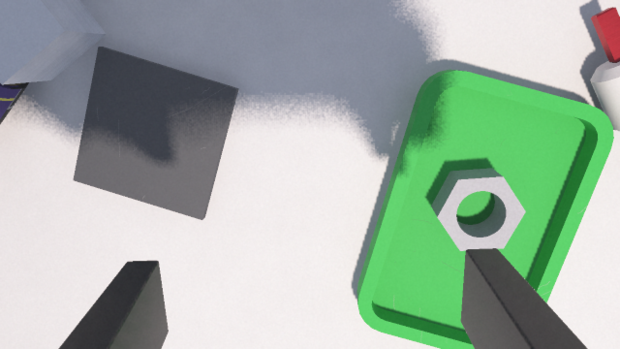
distance point (x=102, y=144) and the tile at (x=153, y=133)
(Unit: millimeters) No need to be exact. Return JSON.
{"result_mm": 21}

What's the depth to the tray at (x=475, y=139)? (Unit: millimeters) No need to be exact. Return JSON.
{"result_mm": 182}

Distance of the nut at (x=489, y=227) from the lens? (Unit: millimeters) No need to be exact. Return JSON.
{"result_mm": 181}

I want to know how far the tile at (x=153, y=133) is from the camera. (Unit: millimeters) No need to be exact. Return JSON.
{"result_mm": 188}

What distance is point (x=352, y=240) from the camera at? (Unit: millimeters) No need to be exact. Return JSON.
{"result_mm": 197}

